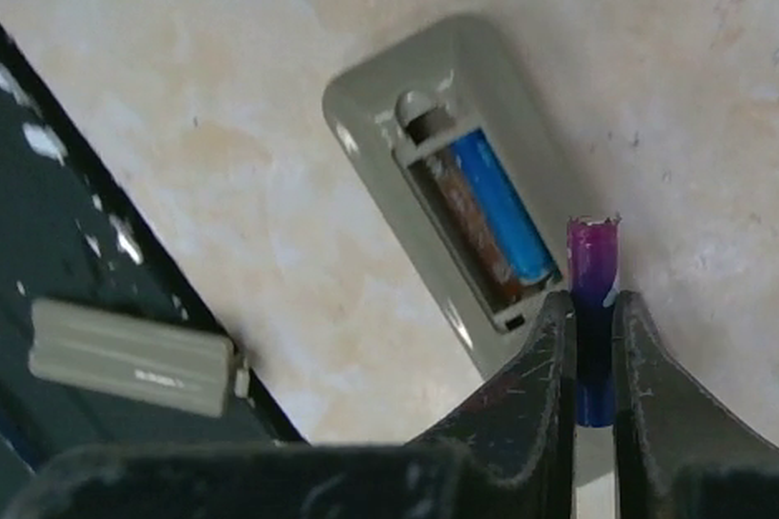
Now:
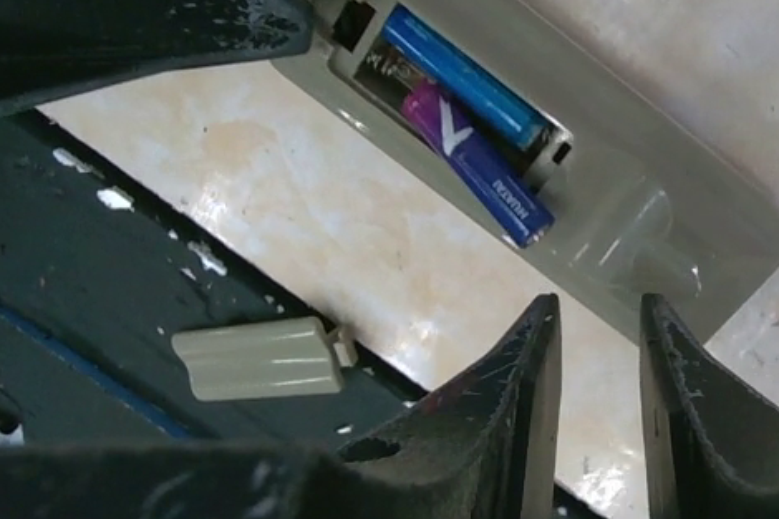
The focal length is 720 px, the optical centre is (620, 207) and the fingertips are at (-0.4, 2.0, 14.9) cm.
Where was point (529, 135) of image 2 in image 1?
[535, 275]
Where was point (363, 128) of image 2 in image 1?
[375, 191]
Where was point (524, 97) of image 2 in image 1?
[547, 242]
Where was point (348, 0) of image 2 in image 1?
[438, 106]
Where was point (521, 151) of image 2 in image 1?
[521, 284]
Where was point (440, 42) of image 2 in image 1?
[499, 173]
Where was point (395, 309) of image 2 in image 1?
[309, 354]
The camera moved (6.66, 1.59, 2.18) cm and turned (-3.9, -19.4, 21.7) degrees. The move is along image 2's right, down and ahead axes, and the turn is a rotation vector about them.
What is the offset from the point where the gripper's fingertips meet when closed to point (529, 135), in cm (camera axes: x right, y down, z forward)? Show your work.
Same point in image 1: (535, 275)
Lens distortion: small
Corrected for the turn = (535, 275) rotated by (3.9, 19.4, -21.7) degrees = (799, 208)
Shift in x = 799 − 529 = 270 px
Pixels from centre = 799 − 620 = 179 px
Depth = (focal length × move right − pixels from centre × move ahead) ÷ shift = (720 × 6.66 − 179 × 2.18) ÷ 270 = (4795.2 − 390.22) ÷ 270 = 4404.98 ÷ 270 = 16.3 cm
Right of the camera = (x − centre x) × depth ÷ focal length = (529 − 620) × 16.3 ÷ 720 = -2.1 cm
Down from the camera = (y − centre y) × depth ÷ focal length = (135 − 207) × 16.3 ÷ 720 = -1.6 cm
From the fingertips = (right, down, depth) − fingertips = (-2.1, -1.6, 16.3) − (-0.4, 2.0, 14.9) = (-1.7, -3.6, 1.4) cm
Would the fingertips close on that exact spot? no
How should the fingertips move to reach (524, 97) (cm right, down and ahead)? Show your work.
Same point in image 1: (547, 242)
Lens distortion: small
Corrected for the turn = (547, 242) rotated by (3.9, 19.4, -21.7) degrees = (798, 172)
Shift in x = 798 − 524 = 274 px
Pixels from centre = 798 − 620 = 178 px
Depth = (focal length × move right − pixels from centre × move ahead) ÷ shift = (720 × 6.66 − 178 × 2.18) ÷ 274 = (4795.2 − 388.04) ÷ 274 = 4407.16 ÷ 274 = 16.1 cm
Right of the camera = (x − centre x) × depth ÷ focal length = (524 − 620) × 16.1 ÷ 720 = -2.1 cm
Down from the camera = (y − centre y) × depth ÷ focal length = (97 − 207) × 16.1 ÷ 720 = -2.5 cm
From the fingertips = (right, down, depth) − fingertips = (-2.1, -2.5, 16.1) − (-0.4, 2.0, 14.9) = (-1.7, -4.5, 1.2) cm
Would the fingertips close on that exact spot? no
